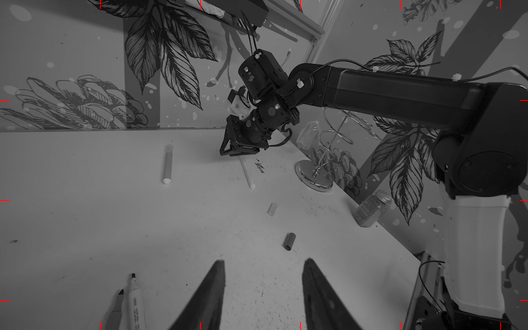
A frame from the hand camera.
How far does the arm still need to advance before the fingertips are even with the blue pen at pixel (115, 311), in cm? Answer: 6.5 centimeters
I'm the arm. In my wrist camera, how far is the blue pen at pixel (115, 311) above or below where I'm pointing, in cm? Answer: Down by 17.4 centimeters
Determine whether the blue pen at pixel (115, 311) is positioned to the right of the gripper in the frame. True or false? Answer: False
